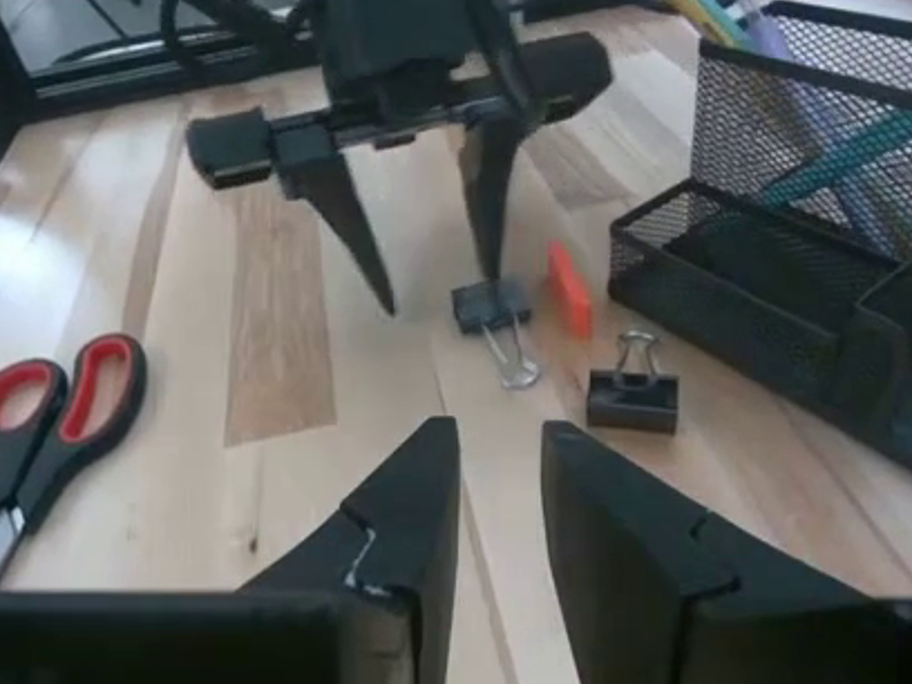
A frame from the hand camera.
Question: If the image is split into two equal columns numbered 0 and 1 from the left, which holds the black binder clip located at (631,396), column 0 or column 1? Answer in JSON.
Answer: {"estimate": "column 1"}

Question: In a list sorted by decreasing x-coordinate, would an object exactly at the image centre come after or before the organizer located at (828,139)? Answer in JSON.
Answer: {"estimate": "after"}

Question: If the robot grabbed at the view's centre and missed the black binder clip located at (631,396), on which side of the black binder clip located at (631,396) did that attempt land, left or right? Answer in JSON.
Answer: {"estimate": "left"}

